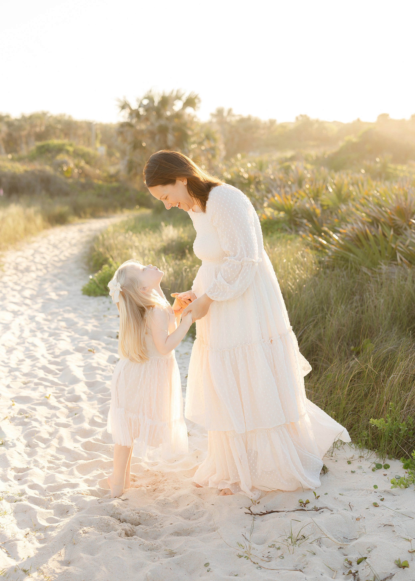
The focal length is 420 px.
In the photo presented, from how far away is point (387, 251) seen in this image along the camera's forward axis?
224 inches

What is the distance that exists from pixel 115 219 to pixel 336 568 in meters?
18.3

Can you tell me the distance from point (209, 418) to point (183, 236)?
7.32 metres

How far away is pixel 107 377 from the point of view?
16.1 ft

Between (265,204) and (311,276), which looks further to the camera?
(265,204)

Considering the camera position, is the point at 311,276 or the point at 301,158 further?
the point at 301,158

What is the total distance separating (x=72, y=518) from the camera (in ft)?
8.30

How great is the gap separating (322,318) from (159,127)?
18.3m

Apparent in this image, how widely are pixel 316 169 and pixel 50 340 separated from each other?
10.7 m

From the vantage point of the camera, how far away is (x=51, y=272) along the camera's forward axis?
1002 centimetres

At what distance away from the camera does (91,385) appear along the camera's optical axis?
470 cm

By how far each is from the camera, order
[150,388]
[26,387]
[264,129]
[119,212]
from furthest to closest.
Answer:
1. [264,129]
2. [119,212]
3. [26,387]
4. [150,388]

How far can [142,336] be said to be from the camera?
2.67 m

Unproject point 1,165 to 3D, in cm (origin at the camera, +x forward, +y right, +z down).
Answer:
(2344, -1148, -697)

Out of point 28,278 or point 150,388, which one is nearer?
point 150,388

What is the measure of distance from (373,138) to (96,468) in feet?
96.4

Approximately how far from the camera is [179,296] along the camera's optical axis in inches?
107

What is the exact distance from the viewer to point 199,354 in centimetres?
279

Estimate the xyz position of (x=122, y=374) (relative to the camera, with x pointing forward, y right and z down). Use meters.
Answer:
(2.77, -0.56, 0.55)

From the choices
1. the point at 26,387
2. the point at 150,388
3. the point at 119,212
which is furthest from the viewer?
the point at 119,212

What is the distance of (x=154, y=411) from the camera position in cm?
276

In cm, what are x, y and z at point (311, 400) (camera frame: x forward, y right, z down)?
(385, 95, 100)

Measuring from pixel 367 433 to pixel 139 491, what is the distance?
1.78 meters
